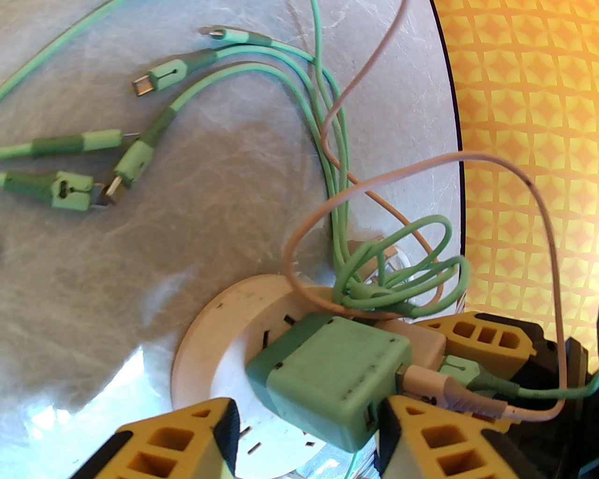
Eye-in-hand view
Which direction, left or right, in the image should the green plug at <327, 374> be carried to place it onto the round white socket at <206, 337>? left
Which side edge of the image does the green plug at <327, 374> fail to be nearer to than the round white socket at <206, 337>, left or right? left
